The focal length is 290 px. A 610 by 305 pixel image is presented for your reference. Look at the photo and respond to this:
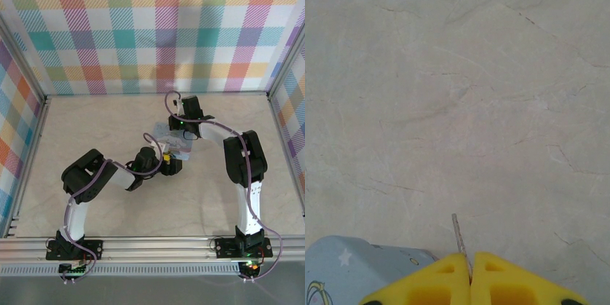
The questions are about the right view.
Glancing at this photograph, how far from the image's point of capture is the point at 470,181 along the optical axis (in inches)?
7.15

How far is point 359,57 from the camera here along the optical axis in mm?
265

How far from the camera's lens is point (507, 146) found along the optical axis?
0.180 m

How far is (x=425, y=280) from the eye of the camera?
7.3 cm

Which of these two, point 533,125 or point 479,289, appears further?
point 533,125

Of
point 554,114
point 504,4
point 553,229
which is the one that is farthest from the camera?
point 504,4

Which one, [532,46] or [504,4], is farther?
[504,4]

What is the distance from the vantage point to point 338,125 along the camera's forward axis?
0.245 metres

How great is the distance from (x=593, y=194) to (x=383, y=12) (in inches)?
9.67

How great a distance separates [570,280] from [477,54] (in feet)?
0.532

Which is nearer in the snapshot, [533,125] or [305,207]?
[533,125]

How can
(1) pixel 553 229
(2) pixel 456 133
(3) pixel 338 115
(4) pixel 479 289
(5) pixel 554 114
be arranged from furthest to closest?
(3) pixel 338 115 > (2) pixel 456 133 > (5) pixel 554 114 > (1) pixel 553 229 > (4) pixel 479 289

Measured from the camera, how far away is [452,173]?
18.8cm

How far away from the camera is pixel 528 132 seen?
0.586ft

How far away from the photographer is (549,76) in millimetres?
186

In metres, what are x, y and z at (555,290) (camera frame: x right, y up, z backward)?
(0.023, -0.033, -0.066)

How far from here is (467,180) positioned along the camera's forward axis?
0.183 metres

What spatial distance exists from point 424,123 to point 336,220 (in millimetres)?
96

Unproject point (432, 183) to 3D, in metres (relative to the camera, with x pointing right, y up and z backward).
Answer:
(-0.016, -0.021, -0.191)

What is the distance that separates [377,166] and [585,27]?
0.173 meters

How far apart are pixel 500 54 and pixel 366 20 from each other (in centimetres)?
15.1

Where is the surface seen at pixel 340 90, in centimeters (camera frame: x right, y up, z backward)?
(-10.4, 5.6, -25.9)

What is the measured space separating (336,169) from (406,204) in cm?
7.3
